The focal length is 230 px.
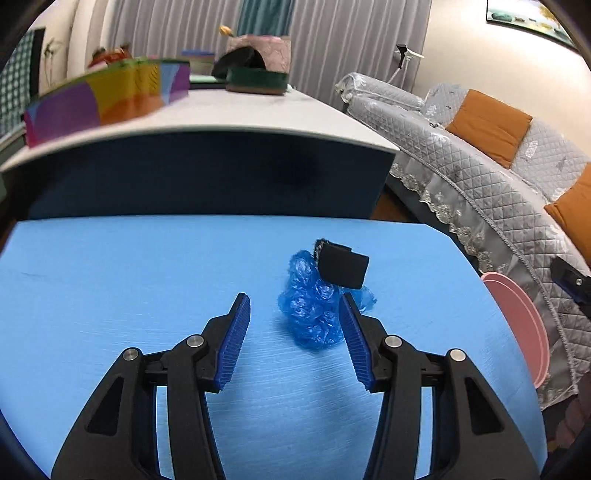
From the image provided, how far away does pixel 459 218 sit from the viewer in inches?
24.14

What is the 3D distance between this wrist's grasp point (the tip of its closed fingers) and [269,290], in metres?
0.054

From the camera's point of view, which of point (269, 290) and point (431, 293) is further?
point (431, 293)

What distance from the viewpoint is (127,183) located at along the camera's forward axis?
0.185 m

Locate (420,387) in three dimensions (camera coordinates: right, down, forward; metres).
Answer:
(0.039, 0.046, 0.053)

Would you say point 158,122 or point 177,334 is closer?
point 177,334

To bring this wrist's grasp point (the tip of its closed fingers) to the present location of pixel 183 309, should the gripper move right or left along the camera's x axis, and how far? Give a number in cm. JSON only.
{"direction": "left", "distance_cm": 8.4}

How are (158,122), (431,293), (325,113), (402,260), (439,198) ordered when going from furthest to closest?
1. (439,198)
2. (325,113)
3. (402,260)
4. (431,293)
5. (158,122)

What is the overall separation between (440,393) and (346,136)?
228 mm

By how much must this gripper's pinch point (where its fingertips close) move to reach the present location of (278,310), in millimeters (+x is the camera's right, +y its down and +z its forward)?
(-13, 18, 37)

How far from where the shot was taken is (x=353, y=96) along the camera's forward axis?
128.1cm

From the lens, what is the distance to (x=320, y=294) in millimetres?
149

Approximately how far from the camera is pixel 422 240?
277mm

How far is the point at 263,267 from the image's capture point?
196 millimetres

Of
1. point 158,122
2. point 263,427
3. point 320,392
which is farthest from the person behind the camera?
point 158,122

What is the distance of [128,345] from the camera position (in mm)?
116

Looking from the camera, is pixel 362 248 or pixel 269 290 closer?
pixel 269 290

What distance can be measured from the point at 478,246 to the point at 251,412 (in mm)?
739

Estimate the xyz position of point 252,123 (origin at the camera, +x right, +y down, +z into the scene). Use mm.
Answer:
(-41, -110, 191)

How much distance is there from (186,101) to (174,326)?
318 mm

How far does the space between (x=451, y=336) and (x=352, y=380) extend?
11.7 centimetres

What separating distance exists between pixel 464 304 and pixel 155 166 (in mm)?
361

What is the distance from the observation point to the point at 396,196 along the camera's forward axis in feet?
3.183

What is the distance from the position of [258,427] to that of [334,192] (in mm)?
231

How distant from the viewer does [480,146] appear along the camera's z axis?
87.4 centimetres

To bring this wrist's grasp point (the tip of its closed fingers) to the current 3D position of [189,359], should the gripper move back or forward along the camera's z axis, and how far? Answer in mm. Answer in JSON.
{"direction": "back", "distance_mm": 65}

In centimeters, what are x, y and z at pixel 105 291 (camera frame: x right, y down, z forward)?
(-16.2, 4.3, 13.9)
